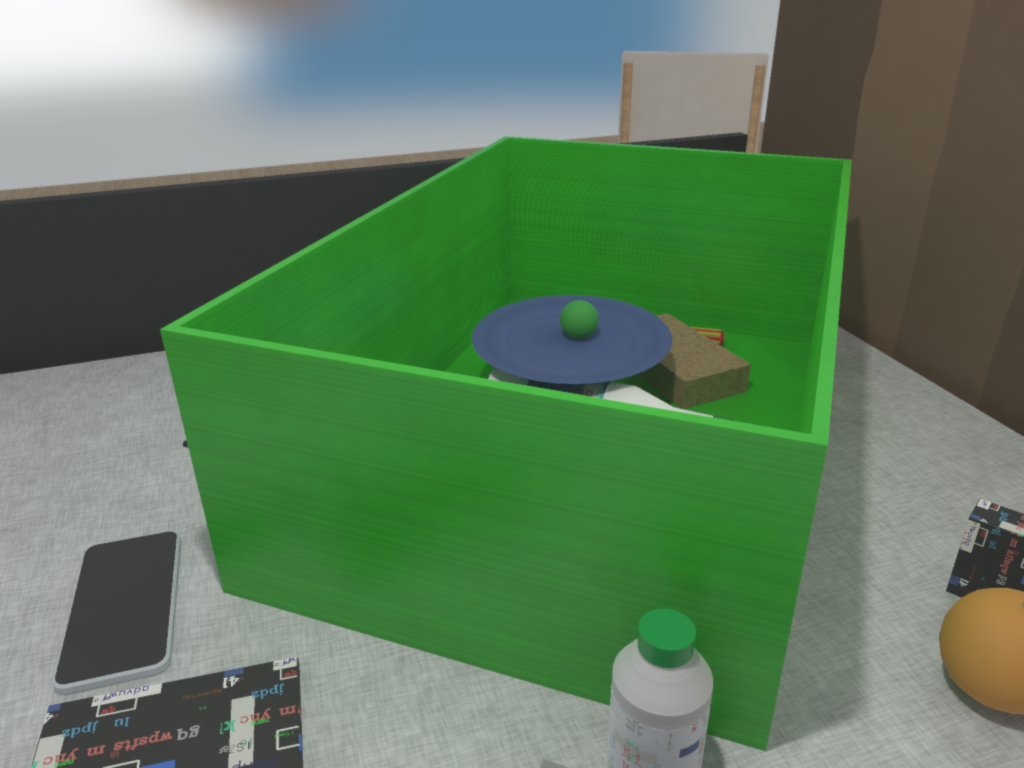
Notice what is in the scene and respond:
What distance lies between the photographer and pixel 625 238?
1.007 meters

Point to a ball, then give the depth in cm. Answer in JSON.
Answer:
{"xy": [579, 319], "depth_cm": 82.6}

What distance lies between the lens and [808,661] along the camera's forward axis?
1.833ft

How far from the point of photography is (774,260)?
3.129ft

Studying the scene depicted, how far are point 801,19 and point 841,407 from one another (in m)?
0.513

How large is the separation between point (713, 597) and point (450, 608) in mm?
176

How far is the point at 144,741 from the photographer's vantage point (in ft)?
1.637

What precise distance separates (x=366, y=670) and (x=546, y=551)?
0.548 ft

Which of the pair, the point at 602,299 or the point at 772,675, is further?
the point at 602,299

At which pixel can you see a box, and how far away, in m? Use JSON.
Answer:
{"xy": [696, 368], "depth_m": 0.858}

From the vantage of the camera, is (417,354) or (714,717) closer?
(714,717)

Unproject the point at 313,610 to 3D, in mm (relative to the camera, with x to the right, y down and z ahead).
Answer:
(-144, 164, 595)

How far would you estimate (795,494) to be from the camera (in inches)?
16.16

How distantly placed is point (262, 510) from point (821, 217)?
0.679 m

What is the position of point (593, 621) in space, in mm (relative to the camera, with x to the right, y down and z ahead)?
(50, 144, 500)

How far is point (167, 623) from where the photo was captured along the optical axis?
58.6 cm

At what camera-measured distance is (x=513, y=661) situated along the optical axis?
1.780 ft

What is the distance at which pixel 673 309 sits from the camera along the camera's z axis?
1.026 metres

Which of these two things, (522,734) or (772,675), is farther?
(522,734)
